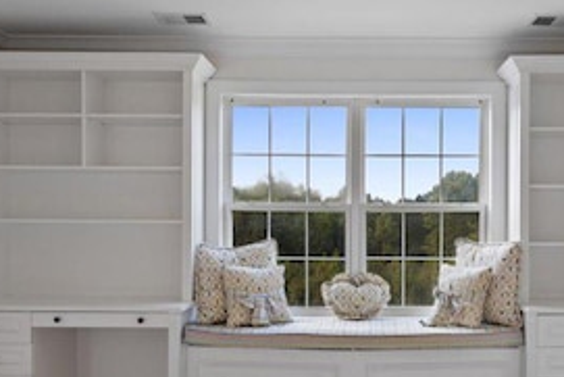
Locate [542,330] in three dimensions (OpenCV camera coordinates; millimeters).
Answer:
(1463, 794, 3552)

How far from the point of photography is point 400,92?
4.33m

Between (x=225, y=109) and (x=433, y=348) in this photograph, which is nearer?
(x=433, y=348)

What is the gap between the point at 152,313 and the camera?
3.82 meters

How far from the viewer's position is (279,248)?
4449 millimetres

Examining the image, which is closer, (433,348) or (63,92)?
(433,348)

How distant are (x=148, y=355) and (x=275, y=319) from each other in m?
0.97

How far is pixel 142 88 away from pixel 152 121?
0.74 ft

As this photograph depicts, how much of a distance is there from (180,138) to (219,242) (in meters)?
0.73

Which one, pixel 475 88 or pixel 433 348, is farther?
pixel 475 88

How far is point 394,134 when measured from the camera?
4453 millimetres

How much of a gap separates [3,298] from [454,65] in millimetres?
3226

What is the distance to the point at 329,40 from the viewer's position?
4.32 m

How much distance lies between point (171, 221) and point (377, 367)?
151 cm

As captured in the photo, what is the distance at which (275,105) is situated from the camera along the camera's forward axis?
454 cm

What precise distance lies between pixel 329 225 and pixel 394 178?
1.77ft

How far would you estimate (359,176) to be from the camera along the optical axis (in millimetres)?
4433

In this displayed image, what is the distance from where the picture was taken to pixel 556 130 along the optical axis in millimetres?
3881

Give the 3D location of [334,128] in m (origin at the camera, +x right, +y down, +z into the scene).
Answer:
(0.36, -0.40, 4.49)

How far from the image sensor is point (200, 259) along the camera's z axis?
4.07 meters

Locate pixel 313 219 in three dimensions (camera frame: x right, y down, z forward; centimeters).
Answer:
(22, 22, 445)
